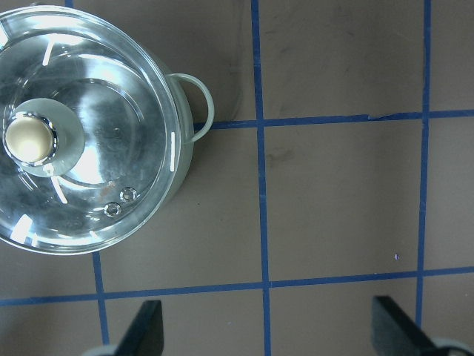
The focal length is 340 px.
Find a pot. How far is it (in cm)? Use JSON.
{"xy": [99, 136], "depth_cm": 39.2}
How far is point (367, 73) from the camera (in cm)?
47.1
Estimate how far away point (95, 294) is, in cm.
50.0
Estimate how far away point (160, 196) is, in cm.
35.8
